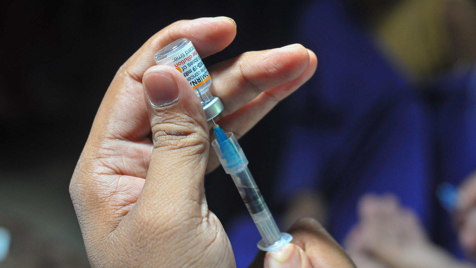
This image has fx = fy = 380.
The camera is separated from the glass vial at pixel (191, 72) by 0.141m.
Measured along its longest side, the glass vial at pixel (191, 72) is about 0.032m.
